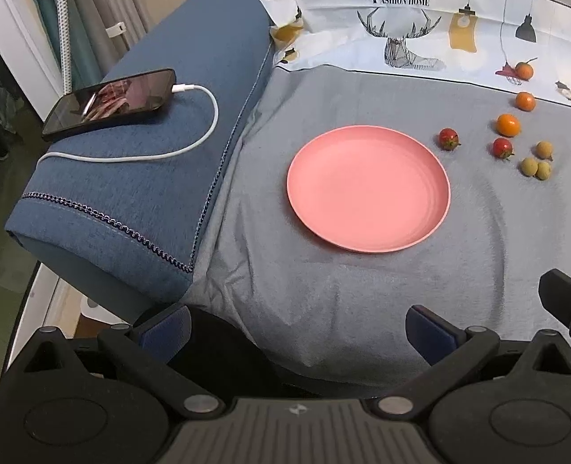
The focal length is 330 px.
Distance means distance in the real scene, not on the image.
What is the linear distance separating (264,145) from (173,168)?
17.3 cm

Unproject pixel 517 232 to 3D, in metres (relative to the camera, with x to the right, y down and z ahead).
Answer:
(0.285, 0.002, 0.335)

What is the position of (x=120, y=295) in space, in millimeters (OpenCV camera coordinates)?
(-161, 62, 292)

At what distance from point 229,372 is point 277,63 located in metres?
0.549

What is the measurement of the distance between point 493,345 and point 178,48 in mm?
466

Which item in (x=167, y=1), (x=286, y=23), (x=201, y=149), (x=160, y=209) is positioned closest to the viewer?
(x=160, y=209)

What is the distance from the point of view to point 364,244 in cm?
35.7

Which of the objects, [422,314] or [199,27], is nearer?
[422,314]

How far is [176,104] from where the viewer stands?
0.324 meters

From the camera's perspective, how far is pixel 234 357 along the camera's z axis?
31.4 cm

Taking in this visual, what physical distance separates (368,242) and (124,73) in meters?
0.372

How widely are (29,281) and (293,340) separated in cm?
98.5

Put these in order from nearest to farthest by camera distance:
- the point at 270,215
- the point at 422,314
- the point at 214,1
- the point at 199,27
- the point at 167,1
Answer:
1. the point at 422,314
2. the point at 270,215
3. the point at 199,27
4. the point at 214,1
5. the point at 167,1

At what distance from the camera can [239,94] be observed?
0.457 meters

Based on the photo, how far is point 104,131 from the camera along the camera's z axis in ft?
0.948

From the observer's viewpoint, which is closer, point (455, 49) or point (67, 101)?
point (67, 101)

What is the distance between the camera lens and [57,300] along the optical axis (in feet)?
2.942

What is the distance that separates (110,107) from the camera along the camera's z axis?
0.293 meters

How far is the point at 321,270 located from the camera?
0.351 meters

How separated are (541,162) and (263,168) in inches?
15.99

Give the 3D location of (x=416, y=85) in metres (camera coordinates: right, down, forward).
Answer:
(0.229, -0.259, 0.512)

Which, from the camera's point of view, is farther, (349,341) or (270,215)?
(270,215)

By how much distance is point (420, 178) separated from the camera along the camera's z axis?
39.2 centimetres
